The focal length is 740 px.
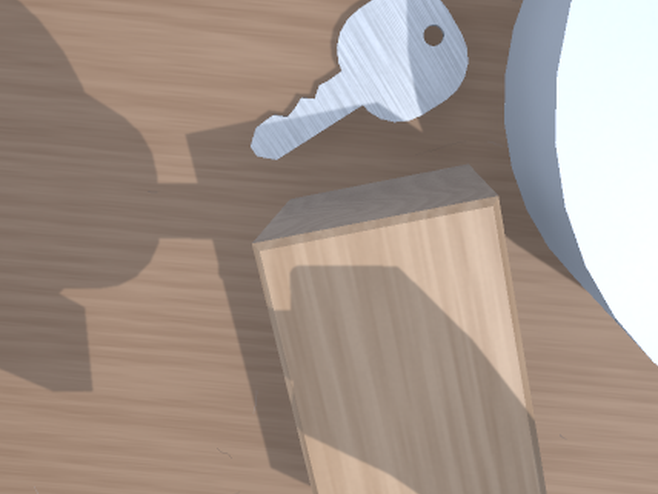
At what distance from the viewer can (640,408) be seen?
0.160 metres

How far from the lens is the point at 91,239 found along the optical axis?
0.530 ft

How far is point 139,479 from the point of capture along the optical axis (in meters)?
0.173

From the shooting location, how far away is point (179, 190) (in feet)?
0.518

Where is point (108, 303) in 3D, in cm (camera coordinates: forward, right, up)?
(16.5, -4.8, -1.3)

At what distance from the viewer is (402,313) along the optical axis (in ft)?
0.367

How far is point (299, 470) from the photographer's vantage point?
170mm

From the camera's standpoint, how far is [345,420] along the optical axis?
0.382 feet

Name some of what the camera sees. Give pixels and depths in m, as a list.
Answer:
- block (414,403): 0.115 m
- key (378,70): 0.146 m

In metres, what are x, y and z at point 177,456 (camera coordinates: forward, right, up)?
(0.171, -0.035, -0.048)

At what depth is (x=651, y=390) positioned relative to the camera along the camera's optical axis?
15.9cm

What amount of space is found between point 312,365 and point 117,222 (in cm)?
6.6
